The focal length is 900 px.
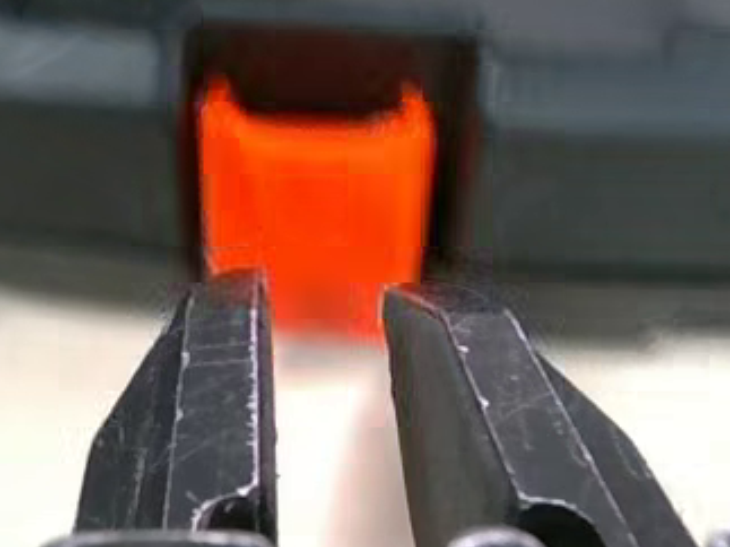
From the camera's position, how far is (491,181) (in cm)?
11.5

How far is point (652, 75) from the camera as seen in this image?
4.36 inches

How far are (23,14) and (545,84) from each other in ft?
0.225

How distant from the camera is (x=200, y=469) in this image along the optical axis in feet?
0.218

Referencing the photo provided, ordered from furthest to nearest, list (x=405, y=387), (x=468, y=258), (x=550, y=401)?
(x=468, y=258) > (x=405, y=387) > (x=550, y=401)

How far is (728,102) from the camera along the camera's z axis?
11.0 centimetres

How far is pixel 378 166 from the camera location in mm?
110

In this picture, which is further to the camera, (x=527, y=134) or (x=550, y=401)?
(x=527, y=134)

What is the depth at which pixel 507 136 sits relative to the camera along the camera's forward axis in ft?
0.360

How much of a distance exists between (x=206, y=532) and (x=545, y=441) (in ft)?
0.089

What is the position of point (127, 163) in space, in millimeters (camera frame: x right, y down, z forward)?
(-33, -16, 123)

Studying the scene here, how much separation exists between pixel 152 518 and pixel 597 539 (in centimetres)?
3.2

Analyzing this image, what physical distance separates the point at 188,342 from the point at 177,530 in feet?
0.065

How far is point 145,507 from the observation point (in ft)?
0.211

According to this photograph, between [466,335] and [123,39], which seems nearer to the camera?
[466,335]

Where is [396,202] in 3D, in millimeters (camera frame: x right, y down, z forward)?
(4, -9, 113)

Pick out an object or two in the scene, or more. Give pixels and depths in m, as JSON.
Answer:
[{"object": "small orange latch", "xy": [317, 204], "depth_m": 0.113}]

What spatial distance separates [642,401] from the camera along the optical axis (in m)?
0.158
